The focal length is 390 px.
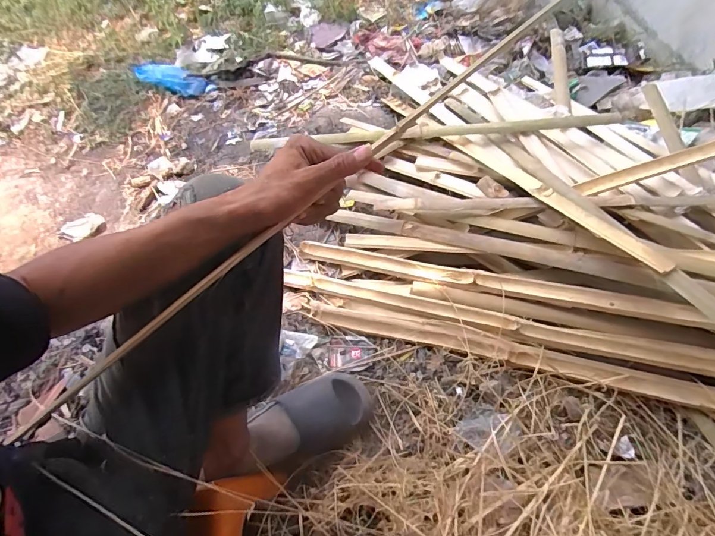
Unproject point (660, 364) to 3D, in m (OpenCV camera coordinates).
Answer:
(0.524, 0.167, 0.669)

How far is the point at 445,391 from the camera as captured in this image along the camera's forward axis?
730mm

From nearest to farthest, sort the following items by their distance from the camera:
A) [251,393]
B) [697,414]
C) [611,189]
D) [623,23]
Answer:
[251,393] → [697,414] → [611,189] → [623,23]

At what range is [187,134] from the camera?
3.769 feet

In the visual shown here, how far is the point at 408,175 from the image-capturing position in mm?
974

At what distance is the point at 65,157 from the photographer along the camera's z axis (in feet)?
3.636

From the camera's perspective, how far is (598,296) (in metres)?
0.709

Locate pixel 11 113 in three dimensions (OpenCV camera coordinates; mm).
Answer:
(-1093, -488, 1223)

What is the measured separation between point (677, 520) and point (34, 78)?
1.939 metres

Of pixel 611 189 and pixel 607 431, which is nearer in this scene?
pixel 607 431

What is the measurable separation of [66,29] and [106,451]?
159.2 cm

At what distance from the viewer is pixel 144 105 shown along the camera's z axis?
1.188 m

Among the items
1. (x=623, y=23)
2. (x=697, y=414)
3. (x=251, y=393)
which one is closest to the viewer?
(x=251, y=393)

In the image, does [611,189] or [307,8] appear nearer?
[611,189]

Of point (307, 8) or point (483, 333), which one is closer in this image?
point (483, 333)

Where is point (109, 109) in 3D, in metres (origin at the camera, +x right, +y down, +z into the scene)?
(-0.760, -0.486, 1.188)

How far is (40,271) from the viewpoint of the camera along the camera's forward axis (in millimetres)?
368

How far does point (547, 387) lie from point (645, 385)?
6.47 inches

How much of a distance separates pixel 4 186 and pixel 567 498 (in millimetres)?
1477

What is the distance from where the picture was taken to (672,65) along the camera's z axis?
43.61 inches

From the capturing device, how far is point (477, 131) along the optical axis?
0.935 meters

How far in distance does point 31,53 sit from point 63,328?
1.486 m

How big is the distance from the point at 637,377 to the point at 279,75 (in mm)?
1251
